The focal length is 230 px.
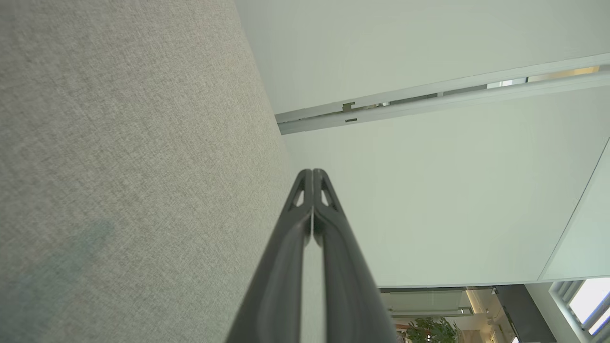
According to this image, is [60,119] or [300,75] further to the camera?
[300,75]

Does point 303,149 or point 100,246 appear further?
point 303,149

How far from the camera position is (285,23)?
58.3 centimetres

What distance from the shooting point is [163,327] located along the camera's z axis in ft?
0.499

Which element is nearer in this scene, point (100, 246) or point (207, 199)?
point (100, 246)

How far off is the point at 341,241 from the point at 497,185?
36.61 inches

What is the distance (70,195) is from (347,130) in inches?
26.72

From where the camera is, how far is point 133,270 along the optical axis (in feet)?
0.456

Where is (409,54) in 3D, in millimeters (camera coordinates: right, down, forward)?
(259, -276, 588)

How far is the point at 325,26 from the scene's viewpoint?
578 mm

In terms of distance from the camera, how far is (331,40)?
23.37 inches

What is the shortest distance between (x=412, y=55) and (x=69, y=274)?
0.700 metres

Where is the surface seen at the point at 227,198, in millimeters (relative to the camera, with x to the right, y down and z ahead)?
(-82, 38, 239)

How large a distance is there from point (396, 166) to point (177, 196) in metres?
0.720

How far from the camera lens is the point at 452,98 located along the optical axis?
2.093 feet

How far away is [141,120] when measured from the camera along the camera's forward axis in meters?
0.156

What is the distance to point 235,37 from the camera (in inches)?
12.39

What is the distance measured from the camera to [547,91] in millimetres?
586

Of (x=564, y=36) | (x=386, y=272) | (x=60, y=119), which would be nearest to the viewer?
(x=60, y=119)

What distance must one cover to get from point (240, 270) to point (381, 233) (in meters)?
0.838

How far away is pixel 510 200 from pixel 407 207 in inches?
13.26

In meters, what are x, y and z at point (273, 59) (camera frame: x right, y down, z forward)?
(-0.092, -0.282, 0.634)

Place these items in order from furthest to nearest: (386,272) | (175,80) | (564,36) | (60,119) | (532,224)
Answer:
(386,272) > (532,224) > (564,36) > (175,80) > (60,119)
